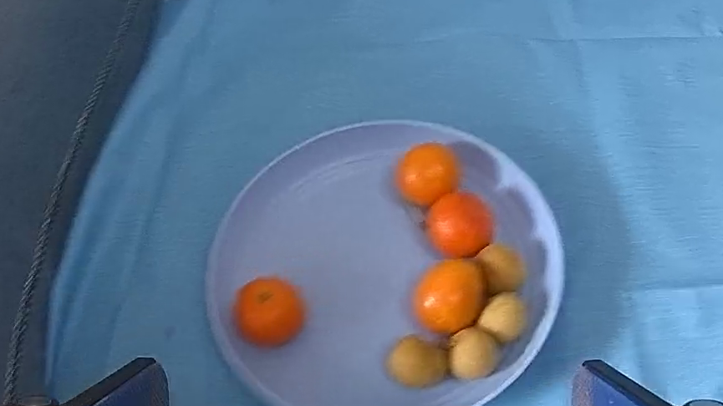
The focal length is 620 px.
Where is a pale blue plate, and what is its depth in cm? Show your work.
Position in the image: (325, 234)
Edges: (208, 316), (562, 242)
Size in pixels = sqrt((562 - 208)^2 + (316 - 242)^2) = 362 px
Physical size ≈ 19.7 cm
Distance from the camera = focal length * physical size / size in pixels = 620 * 19.7 / 362 = 33.7 cm
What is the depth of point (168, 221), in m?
0.395
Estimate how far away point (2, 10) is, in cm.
34.8
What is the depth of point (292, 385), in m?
0.317
